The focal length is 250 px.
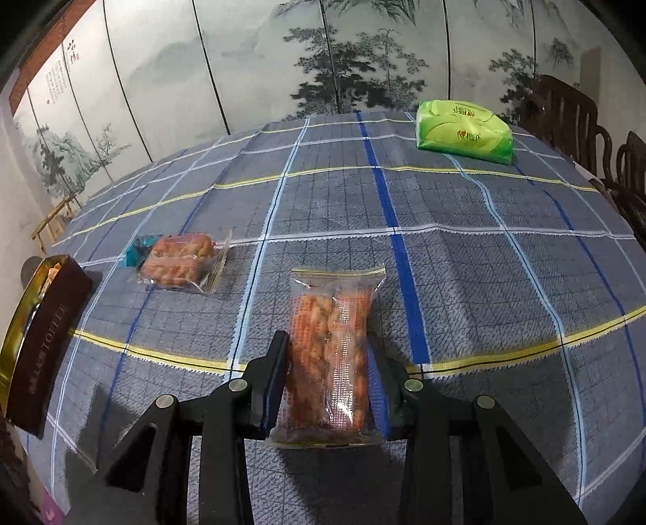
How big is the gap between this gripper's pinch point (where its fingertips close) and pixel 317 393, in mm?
31

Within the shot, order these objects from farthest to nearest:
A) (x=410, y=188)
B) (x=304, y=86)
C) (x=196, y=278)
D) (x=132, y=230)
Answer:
(x=304, y=86) > (x=132, y=230) > (x=410, y=188) > (x=196, y=278)

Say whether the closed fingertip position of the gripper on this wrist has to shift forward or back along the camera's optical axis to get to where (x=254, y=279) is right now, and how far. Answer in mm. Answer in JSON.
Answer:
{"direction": "forward", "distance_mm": 46}

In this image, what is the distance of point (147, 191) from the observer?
0.36 m

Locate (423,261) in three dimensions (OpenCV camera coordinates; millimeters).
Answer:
(69, -8, 162)

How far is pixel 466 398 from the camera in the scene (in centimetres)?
10.0

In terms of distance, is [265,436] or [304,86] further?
[304,86]

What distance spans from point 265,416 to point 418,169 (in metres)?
0.27

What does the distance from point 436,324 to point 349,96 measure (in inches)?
39.45

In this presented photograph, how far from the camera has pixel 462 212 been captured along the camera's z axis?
0.19 meters

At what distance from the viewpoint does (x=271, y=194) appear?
0.828 feet

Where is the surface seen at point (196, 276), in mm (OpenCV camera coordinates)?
(-96, 2, 170)

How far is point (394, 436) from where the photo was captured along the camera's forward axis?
0.07m

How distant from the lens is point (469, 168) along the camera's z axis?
0.24 metres

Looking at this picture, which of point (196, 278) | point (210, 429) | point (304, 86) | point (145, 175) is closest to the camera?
point (210, 429)

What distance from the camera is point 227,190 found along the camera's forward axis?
0.915 feet

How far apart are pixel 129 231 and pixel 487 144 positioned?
1.657ft

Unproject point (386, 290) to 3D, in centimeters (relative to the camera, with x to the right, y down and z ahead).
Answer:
(3.9, 1.0, 15.2)

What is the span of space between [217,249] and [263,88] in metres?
0.95

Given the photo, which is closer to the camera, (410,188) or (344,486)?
(344,486)

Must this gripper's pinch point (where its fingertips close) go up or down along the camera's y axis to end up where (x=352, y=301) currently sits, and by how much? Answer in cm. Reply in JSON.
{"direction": "up", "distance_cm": 2.2}

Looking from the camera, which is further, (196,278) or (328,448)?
(196,278)

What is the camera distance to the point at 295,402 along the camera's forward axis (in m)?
0.10

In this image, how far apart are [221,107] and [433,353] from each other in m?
1.17

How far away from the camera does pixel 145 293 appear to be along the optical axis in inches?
7.24

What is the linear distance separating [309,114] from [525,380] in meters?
1.07

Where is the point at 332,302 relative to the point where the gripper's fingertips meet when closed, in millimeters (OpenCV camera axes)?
(3, -21, 1)
